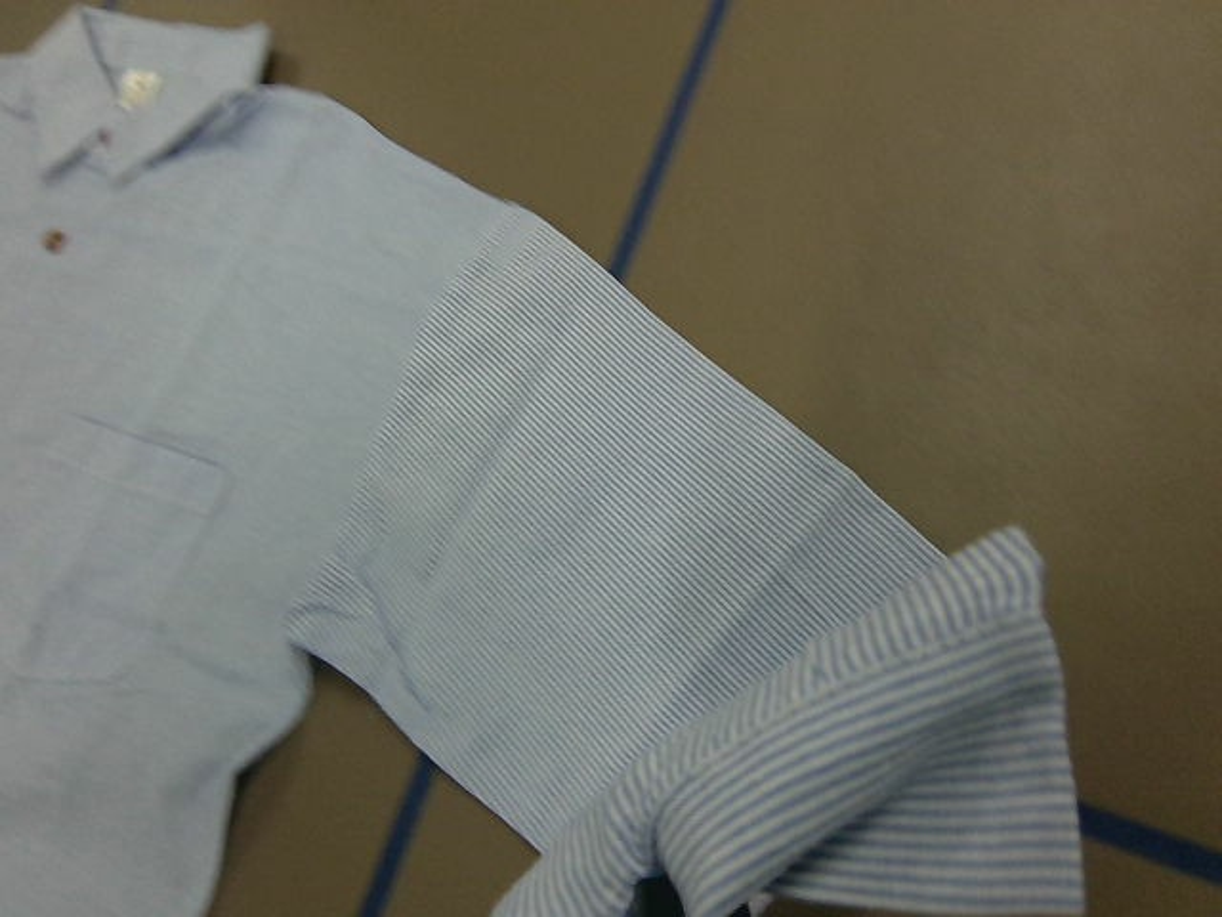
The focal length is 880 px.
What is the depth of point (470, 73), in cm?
46.6
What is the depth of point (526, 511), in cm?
36.3
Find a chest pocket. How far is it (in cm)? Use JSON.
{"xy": [100, 535], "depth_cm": 41.0}
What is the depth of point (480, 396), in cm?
38.5
